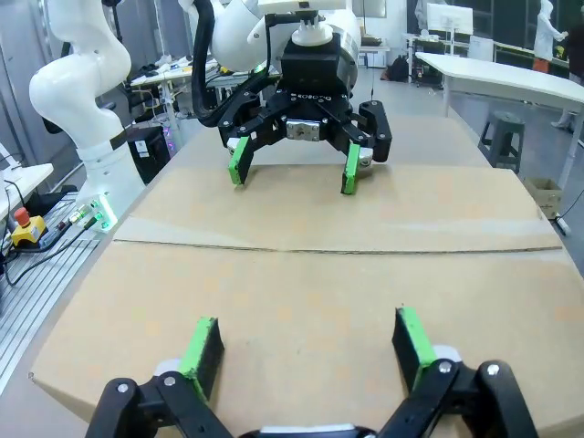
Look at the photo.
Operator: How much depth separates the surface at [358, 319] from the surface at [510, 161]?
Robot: In this image, the surface at [510, 161] is behind the surface at [358, 319] by roughly 190.5 centimeters.
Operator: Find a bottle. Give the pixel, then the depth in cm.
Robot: This photo doesn't show any bottle.
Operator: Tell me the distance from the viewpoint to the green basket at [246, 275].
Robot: No green basket in view, so I can't say.
